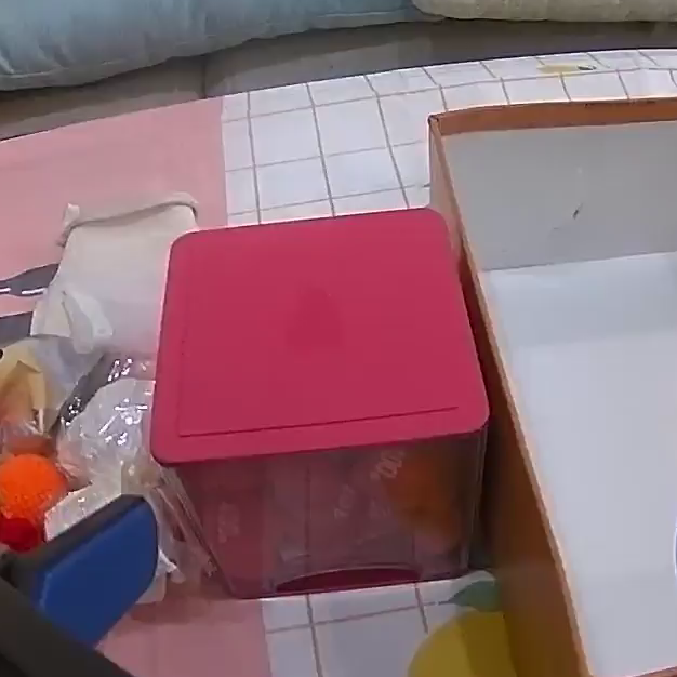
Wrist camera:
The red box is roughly 11.7cm across.
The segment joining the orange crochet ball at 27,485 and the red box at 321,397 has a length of 16.1cm.
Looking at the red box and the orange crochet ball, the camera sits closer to the red box.
